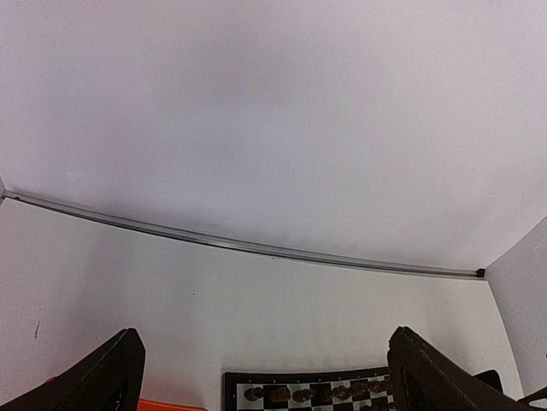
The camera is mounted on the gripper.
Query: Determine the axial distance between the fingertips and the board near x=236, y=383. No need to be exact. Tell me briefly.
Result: Something like 117 millimetres.
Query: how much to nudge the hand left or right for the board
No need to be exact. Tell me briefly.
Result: 35 millimetres left, roughly.
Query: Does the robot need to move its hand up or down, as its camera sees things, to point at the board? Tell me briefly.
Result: In the picture, down.
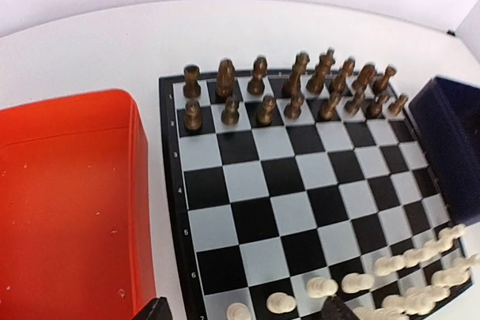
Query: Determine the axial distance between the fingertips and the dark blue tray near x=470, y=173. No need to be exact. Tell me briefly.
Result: Something like 136 millimetres.
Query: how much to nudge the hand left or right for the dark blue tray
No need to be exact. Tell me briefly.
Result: 239 millimetres right, roughly.
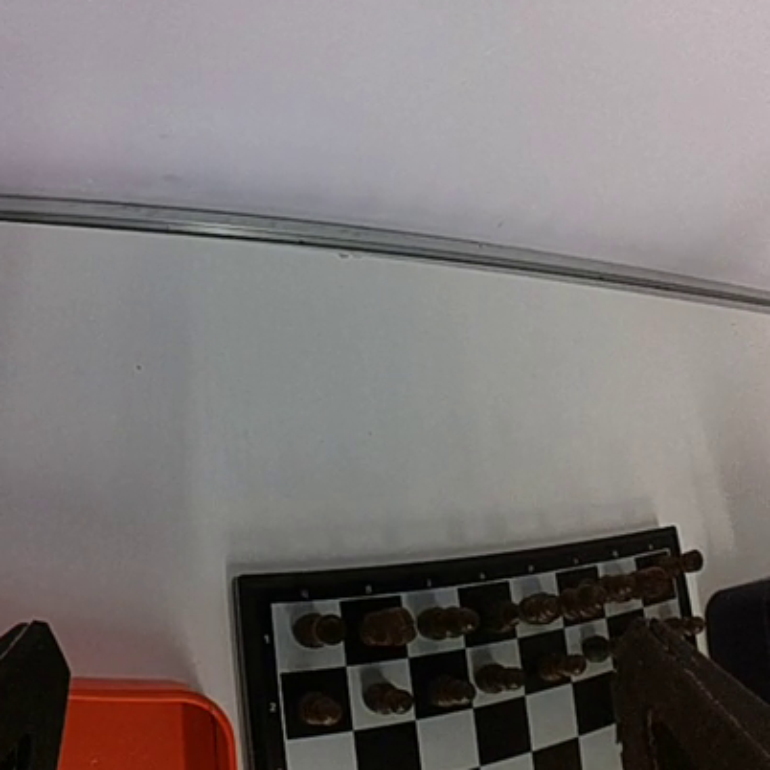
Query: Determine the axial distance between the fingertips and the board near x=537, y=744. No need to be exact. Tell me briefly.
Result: Something like 103 millimetres.
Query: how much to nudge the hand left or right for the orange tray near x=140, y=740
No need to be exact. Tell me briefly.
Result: 88 millimetres left, roughly.
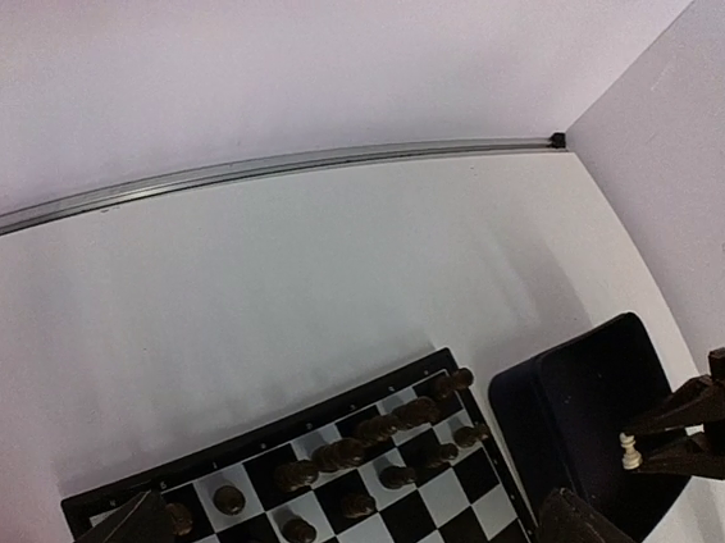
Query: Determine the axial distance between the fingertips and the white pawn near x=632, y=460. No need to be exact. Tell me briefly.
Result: Something like 125 millimetres.
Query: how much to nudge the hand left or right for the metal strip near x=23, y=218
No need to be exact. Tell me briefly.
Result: 256 millimetres left, roughly.
